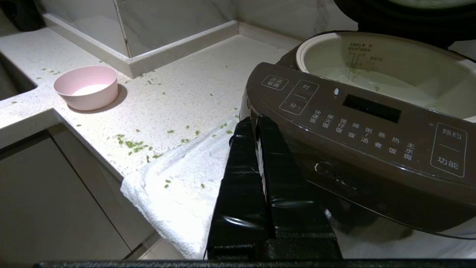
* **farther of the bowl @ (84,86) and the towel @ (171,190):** The bowl
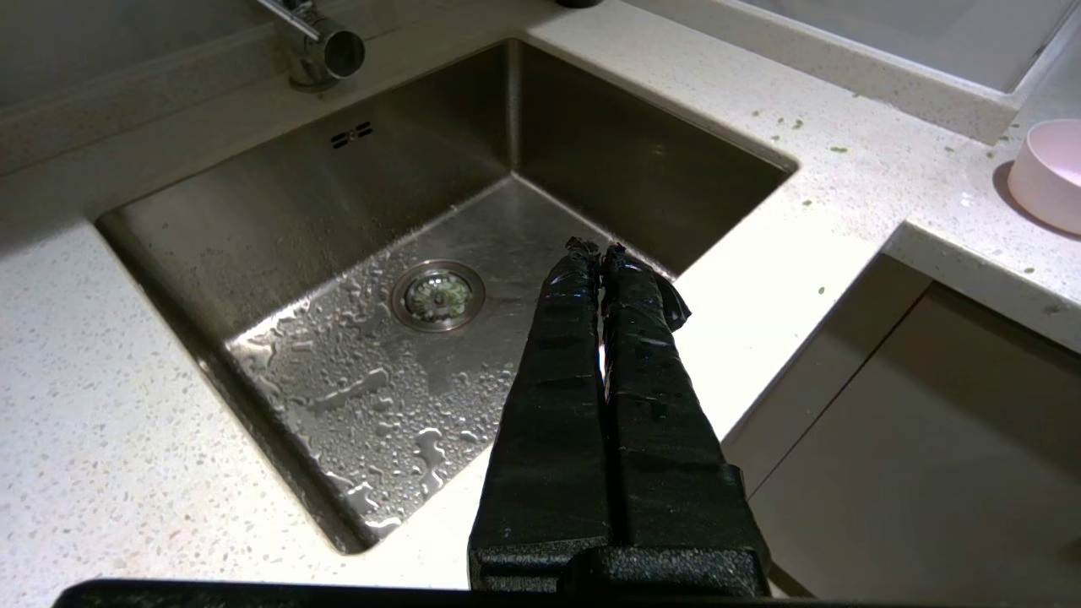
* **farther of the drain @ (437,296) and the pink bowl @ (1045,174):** The drain
